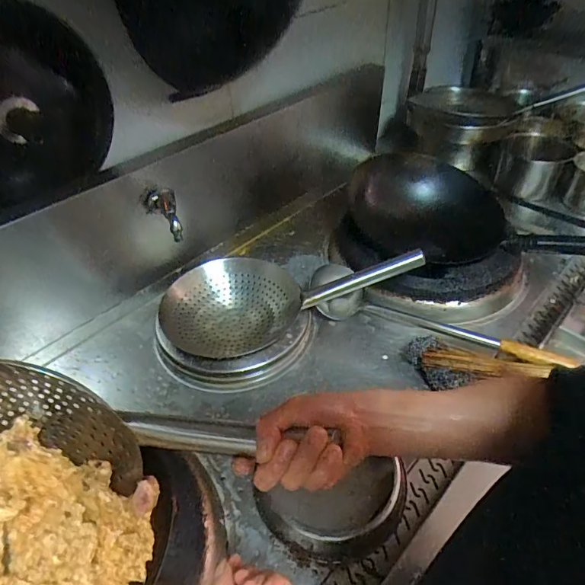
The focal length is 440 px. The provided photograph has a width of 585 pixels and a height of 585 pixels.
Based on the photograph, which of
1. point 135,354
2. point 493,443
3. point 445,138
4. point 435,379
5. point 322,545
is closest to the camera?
point 493,443

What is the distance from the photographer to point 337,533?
58.3 centimetres

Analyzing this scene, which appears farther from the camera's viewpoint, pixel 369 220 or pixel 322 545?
pixel 369 220

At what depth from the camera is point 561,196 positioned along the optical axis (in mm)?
1103

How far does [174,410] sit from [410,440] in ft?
1.593

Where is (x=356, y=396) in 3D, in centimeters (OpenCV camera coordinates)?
(5.8, 9.3, 39.4)

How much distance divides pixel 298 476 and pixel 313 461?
1.7 cm

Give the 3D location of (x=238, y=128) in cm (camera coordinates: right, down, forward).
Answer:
(-11.6, -34.9, 93.9)

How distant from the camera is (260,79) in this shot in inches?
31.26

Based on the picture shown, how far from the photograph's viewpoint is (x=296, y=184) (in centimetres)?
121.0

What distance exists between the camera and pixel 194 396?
2.543 feet

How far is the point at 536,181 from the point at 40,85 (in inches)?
40.83

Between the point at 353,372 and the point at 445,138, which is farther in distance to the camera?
the point at 445,138

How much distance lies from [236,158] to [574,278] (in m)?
0.784

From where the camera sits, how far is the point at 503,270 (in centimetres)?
87.3

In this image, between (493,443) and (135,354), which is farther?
(135,354)

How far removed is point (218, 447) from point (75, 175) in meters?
0.619

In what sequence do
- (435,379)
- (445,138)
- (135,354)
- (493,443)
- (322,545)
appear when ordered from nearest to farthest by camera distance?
(493,443)
(322,545)
(435,379)
(135,354)
(445,138)

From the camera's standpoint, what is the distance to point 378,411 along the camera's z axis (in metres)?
0.386

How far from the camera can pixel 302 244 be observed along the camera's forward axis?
1139 millimetres

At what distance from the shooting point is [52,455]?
49.1 centimetres

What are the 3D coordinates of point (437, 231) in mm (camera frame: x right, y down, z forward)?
(390, -163, 1185)

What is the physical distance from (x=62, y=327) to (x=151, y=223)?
259mm
